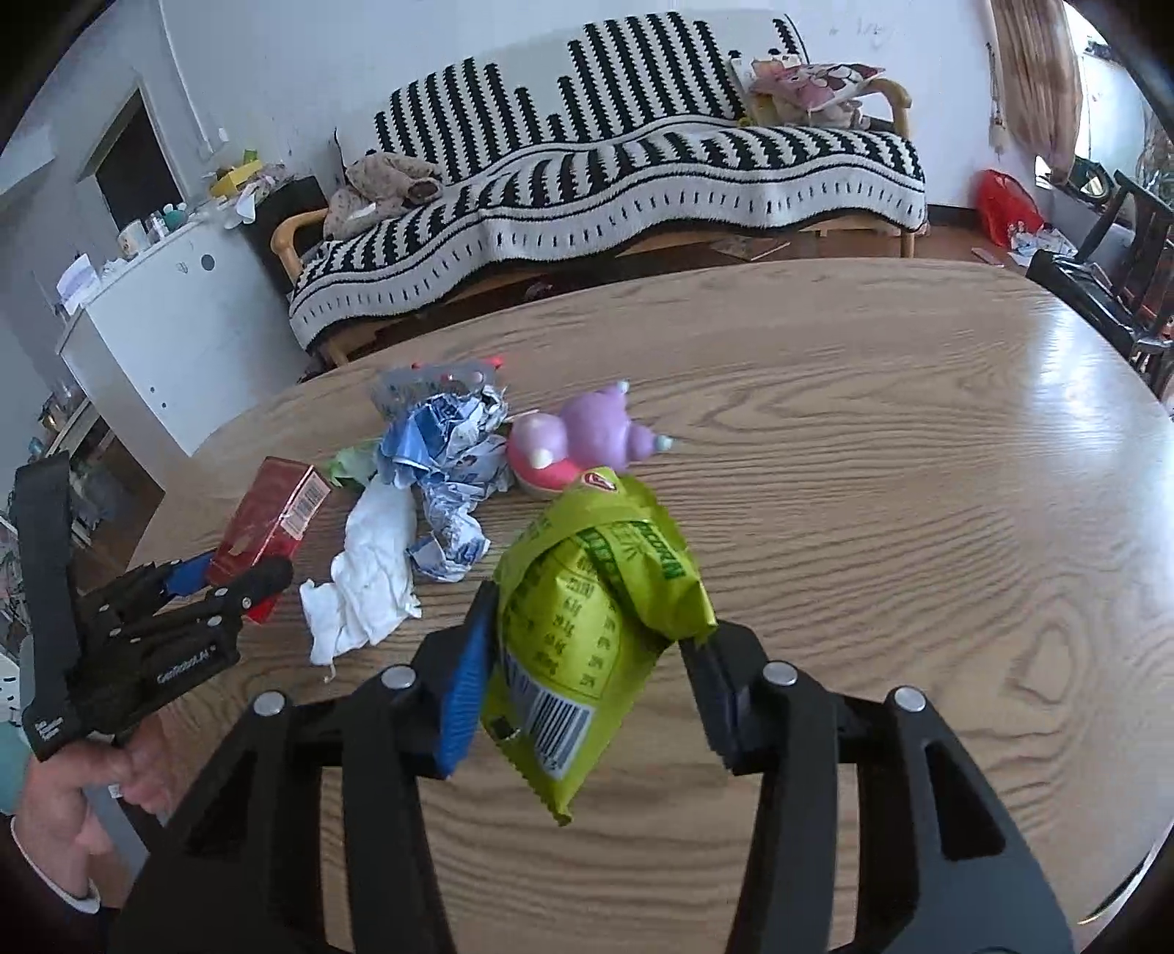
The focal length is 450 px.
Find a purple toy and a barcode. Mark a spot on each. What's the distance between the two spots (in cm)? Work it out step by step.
Purple toy: pixel (593, 432), depth ≈ 22.2 cm
Barcode: pixel (312, 494), depth ≈ 20.9 cm
Difference across the image ≈ 15.3 cm
Depth difference = 22.2 − 20.9 = 1.3 cm
Total distance = √(difference across the image² + depth difference²) = √(15.3² + 1.3²) = 15.4 cm
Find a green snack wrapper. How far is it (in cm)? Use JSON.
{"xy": [601, 581], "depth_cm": 10.1}
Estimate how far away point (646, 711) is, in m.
0.162
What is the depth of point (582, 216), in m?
0.831
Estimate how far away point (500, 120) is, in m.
1.066
